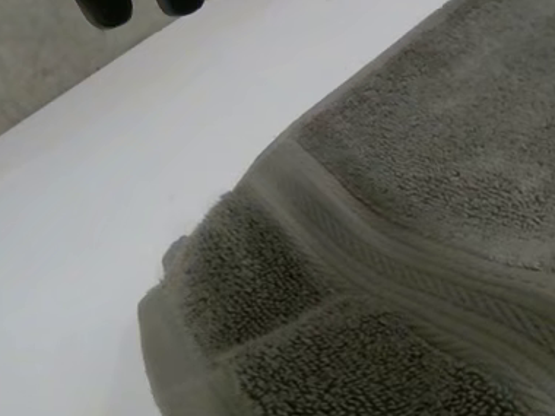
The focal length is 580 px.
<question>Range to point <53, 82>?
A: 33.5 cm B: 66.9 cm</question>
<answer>B</answer>
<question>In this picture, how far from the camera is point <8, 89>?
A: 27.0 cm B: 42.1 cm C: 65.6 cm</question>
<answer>C</answer>
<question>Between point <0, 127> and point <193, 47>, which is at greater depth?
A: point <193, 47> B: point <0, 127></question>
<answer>B</answer>
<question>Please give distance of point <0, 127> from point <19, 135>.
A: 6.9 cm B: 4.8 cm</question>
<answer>B</answer>
